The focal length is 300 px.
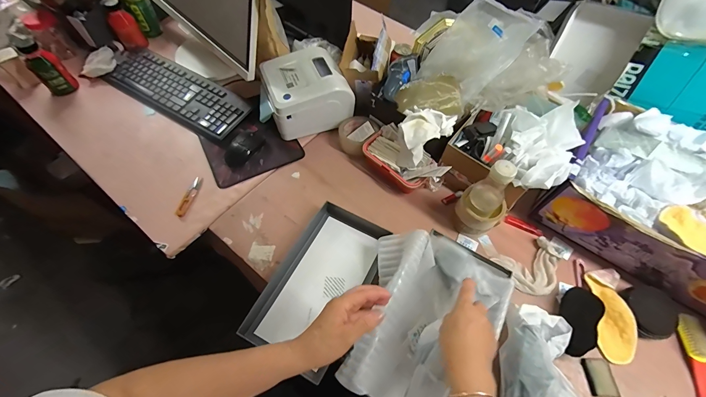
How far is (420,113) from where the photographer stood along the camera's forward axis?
63.7 centimetres

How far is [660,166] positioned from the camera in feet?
1.817

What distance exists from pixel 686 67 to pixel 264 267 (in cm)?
92.4

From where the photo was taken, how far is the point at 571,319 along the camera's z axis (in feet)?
1.824

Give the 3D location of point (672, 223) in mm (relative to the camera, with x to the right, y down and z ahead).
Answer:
(551, 42, 519)

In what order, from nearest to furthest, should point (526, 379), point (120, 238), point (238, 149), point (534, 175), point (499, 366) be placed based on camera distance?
point (526, 379)
point (499, 366)
point (534, 175)
point (238, 149)
point (120, 238)

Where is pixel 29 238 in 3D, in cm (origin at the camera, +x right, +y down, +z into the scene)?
(-141.5, 17.5, 131.5)

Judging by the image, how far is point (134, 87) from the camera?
2.647 ft

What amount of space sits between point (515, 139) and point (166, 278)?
143.5 centimetres

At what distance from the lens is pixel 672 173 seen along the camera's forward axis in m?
0.555

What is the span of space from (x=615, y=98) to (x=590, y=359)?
0.558m

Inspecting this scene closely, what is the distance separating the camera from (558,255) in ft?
2.044

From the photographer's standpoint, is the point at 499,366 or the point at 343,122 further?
the point at 343,122

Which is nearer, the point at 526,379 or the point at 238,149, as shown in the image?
the point at 526,379

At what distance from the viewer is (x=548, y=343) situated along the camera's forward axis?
1.673 ft

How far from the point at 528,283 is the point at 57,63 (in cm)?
118.5

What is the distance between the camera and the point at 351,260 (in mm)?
636

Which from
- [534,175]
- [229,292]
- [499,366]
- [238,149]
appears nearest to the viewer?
[499,366]

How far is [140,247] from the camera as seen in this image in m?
1.260

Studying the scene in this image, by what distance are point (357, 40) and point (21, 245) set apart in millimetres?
1652

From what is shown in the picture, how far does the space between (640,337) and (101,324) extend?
1751 millimetres

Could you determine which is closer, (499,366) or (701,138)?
(499,366)

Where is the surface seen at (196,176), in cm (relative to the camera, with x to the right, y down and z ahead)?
(-36.6, -5.0, 70.1)
